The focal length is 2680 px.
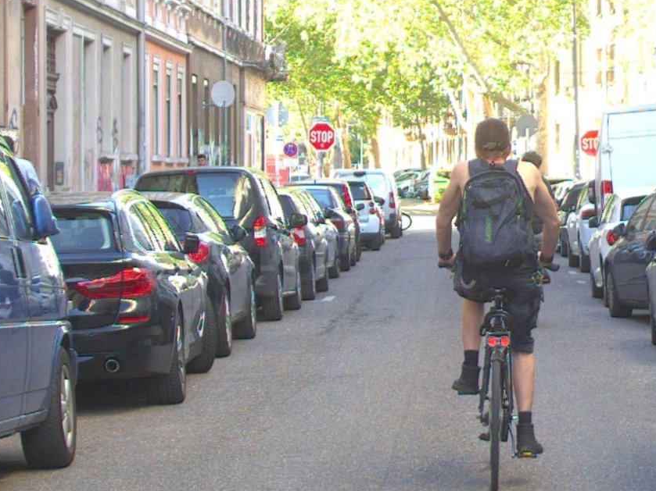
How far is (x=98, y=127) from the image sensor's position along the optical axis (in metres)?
42.4

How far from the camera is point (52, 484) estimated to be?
13677 millimetres

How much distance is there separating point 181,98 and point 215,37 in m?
5.64

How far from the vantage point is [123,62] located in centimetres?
4527

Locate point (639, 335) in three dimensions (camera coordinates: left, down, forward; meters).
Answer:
(-2.99, 0.86, 25.70)

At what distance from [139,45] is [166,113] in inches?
135

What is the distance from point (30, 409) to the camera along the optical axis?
12866mm

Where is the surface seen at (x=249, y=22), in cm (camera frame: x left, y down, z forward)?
(196, -558, 6754)

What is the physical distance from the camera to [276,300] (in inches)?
1027

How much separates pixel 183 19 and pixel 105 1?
34.2 ft

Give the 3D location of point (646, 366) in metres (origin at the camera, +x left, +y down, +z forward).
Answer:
(-2.53, 0.96, 21.24)

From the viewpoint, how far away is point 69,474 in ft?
46.3

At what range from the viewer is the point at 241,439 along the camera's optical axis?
15.8 meters

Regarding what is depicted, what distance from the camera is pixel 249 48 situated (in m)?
66.7

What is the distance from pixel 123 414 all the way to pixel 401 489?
5132mm

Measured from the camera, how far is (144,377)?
708 inches
